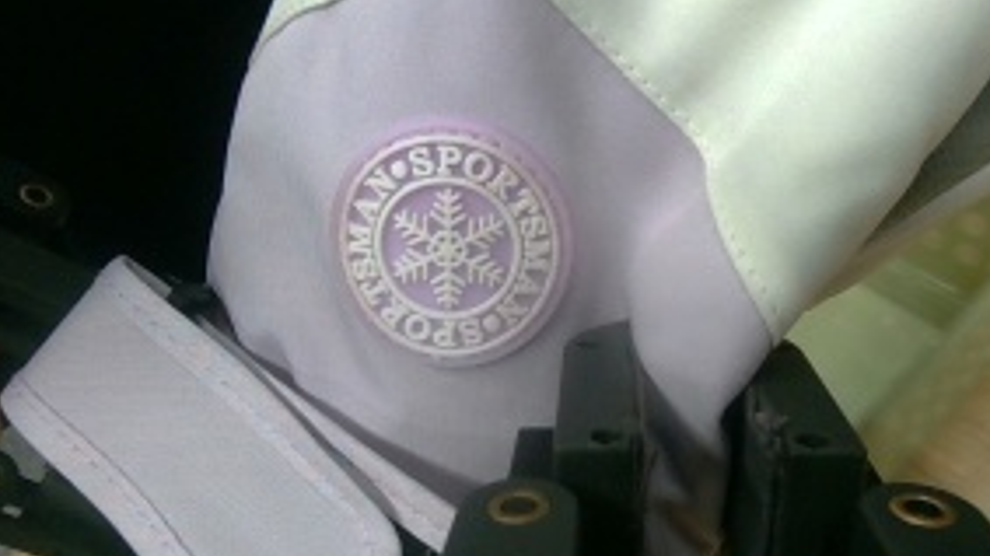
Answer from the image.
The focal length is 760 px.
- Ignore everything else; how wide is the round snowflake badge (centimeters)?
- 2.5 centimeters
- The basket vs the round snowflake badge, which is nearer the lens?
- the round snowflake badge
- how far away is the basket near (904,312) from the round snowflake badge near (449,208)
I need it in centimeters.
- 25.6 centimeters
